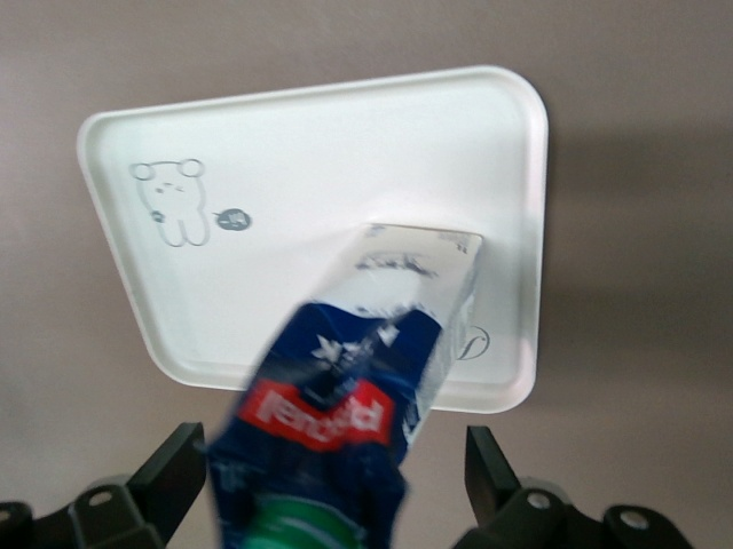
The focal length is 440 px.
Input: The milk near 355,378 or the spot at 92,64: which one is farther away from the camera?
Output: It would be the spot at 92,64.
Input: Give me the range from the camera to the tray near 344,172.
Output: About 27.5 cm from the camera.
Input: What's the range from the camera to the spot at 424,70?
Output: Its depth is about 24.0 cm.
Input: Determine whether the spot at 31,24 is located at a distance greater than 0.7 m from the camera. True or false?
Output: false
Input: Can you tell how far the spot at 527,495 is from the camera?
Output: 10.7 cm from the camera.
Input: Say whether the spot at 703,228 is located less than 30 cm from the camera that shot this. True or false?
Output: true
